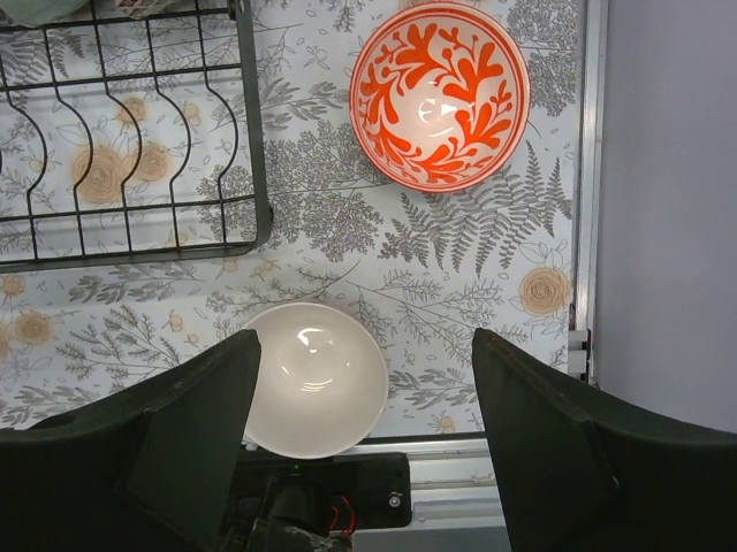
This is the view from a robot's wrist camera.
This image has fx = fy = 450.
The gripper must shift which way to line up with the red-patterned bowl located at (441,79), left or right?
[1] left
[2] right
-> [2] right
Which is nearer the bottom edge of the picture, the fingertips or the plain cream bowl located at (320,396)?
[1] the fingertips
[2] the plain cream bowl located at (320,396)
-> [2] the plain cream bowl located at (320,396)
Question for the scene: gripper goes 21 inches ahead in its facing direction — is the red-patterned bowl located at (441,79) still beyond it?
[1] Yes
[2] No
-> [2] No
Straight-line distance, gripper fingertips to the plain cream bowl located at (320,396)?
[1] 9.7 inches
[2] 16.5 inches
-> [1] 9.7 inches
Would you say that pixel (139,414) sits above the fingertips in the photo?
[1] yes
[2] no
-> [2] no
